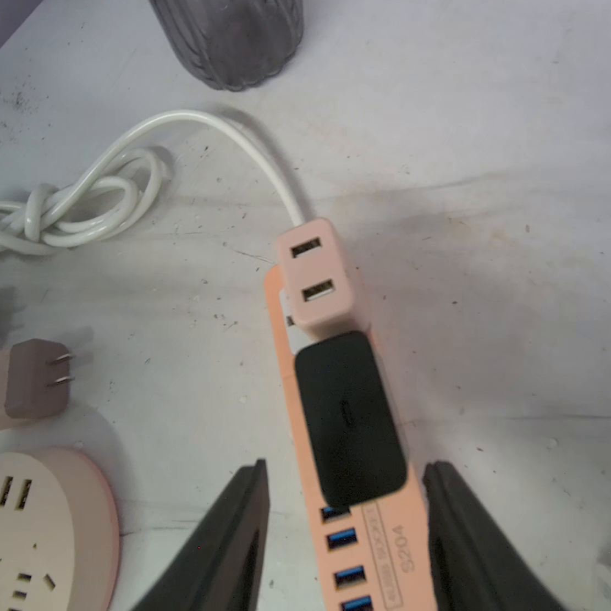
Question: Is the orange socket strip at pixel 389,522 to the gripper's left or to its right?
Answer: right

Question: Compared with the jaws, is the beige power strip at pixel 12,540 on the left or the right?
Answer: left

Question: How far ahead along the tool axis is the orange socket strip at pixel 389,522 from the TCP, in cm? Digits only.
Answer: 3.1

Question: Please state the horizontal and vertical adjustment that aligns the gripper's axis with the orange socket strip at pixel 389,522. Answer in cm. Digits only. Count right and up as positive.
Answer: [1.9, -6.6]

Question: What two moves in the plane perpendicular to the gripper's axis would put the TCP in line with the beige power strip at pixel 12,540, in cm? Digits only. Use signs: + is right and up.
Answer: [-16.3, -10.3]

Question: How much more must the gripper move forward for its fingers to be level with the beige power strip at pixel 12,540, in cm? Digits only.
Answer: 4.4

